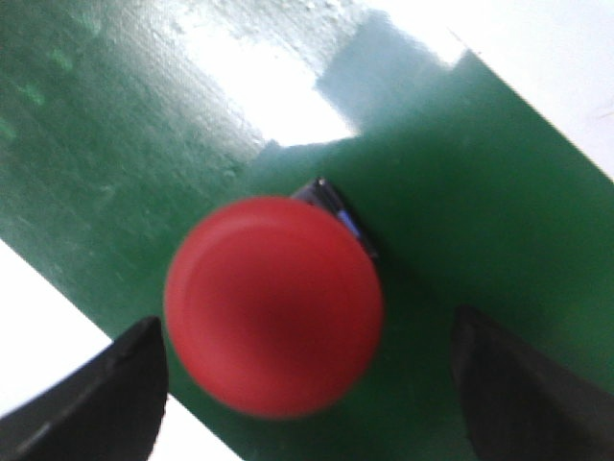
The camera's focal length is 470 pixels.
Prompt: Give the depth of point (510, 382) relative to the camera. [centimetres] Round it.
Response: 9 cm.

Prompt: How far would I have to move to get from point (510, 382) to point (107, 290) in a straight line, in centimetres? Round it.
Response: 13 cm.

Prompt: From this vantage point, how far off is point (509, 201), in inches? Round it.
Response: 6 in.

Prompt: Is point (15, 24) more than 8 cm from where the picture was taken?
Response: Yep.

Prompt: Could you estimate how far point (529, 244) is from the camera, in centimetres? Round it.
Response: 15 cm.

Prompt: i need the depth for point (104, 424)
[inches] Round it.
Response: 3 in.

